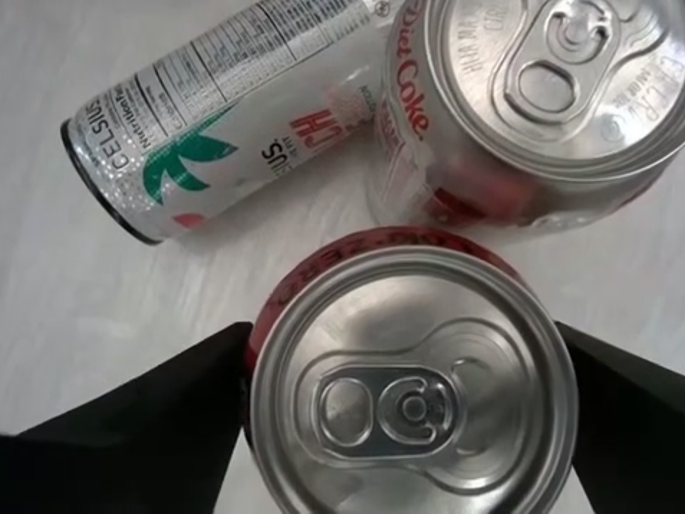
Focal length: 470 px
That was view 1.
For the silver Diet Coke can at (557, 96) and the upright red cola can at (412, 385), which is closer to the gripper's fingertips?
upright red cola can
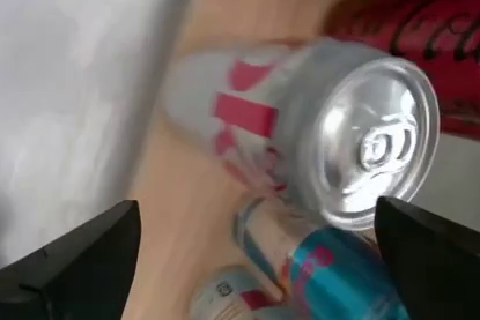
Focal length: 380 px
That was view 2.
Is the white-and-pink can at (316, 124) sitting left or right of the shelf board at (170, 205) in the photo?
right
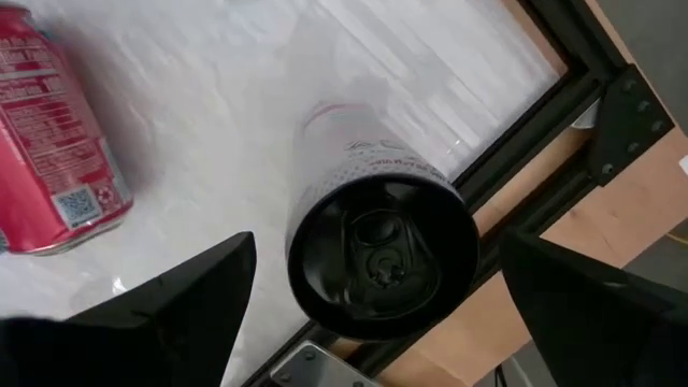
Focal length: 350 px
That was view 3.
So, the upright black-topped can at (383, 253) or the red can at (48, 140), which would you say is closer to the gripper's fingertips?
upright black-topped can
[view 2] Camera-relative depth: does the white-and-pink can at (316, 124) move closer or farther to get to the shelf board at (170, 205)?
farther
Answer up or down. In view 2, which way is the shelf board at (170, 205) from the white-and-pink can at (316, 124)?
down
